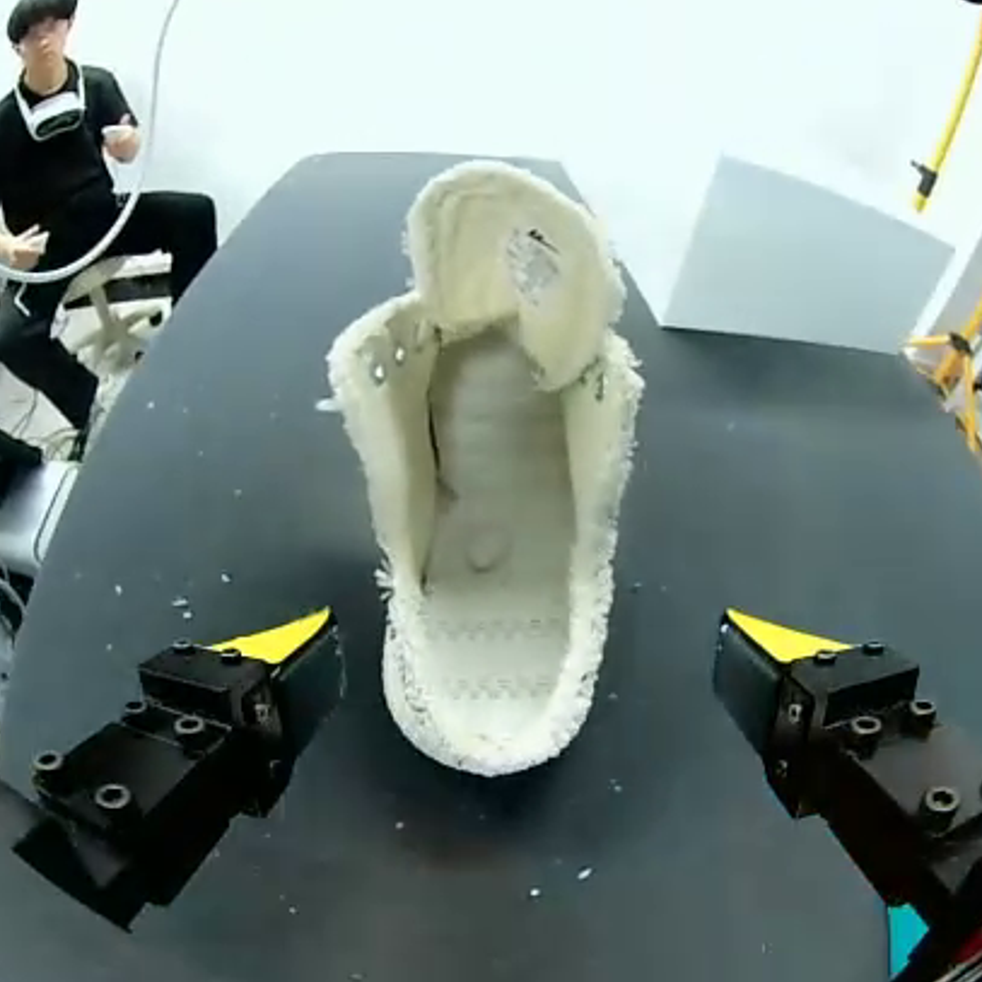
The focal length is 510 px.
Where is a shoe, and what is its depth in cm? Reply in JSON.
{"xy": [425, 372], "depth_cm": 21.3}
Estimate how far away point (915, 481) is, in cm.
30.3
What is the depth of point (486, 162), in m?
0.16
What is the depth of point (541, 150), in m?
1.38
